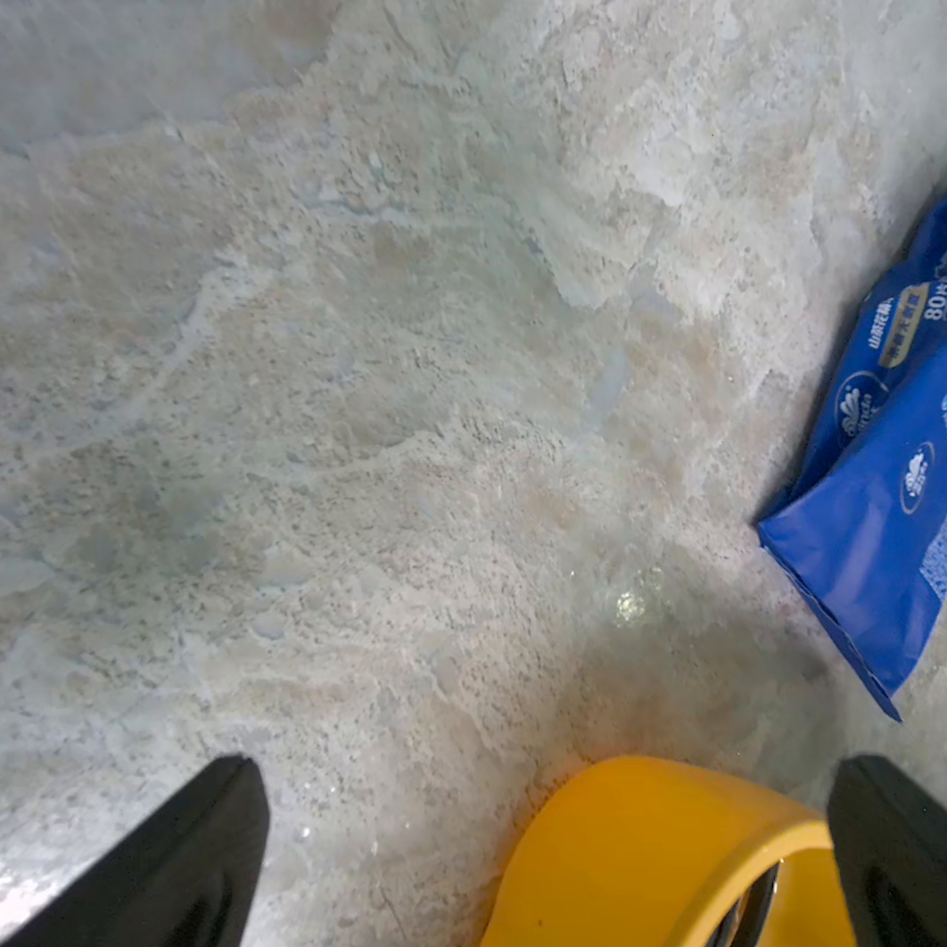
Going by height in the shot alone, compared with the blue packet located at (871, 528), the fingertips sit lower.
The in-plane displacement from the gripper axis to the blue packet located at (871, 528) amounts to 0.12 m right and 0.04 m down.
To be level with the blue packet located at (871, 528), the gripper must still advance 0.13 m.
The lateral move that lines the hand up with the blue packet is 0.12 m right.
